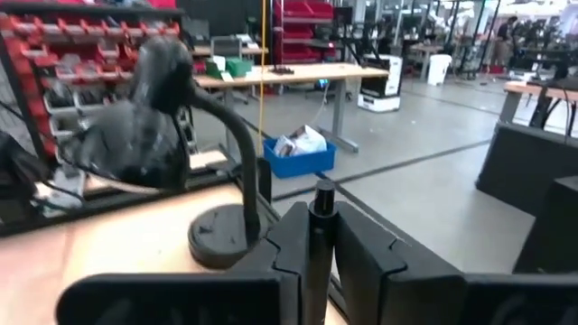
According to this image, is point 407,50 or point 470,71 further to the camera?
point 470,71

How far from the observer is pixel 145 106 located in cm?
30.1

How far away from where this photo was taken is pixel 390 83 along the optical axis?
157.91 inches

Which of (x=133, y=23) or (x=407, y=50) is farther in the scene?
(x=407, y=50)

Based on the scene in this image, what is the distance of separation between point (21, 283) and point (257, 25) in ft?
15.913

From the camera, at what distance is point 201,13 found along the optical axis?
4.198 m

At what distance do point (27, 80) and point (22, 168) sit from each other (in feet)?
6.011

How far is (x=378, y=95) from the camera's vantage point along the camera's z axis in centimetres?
408.4

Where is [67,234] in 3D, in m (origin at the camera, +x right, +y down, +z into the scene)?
(-0.363, 0.114, 0.470)

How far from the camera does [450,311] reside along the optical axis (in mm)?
38

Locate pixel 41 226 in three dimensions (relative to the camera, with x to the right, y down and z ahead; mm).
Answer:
(-411, 102, 476)

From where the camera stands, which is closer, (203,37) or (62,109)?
(62,109)

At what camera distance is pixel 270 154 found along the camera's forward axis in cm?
242.3

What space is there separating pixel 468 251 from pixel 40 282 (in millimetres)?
1908

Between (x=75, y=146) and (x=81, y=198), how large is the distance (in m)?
0.294

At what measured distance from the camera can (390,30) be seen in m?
4.305

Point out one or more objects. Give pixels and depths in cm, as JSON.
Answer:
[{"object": "thin black pen", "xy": [322, 208], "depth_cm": 9.8}]

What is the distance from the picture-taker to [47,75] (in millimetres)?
1715
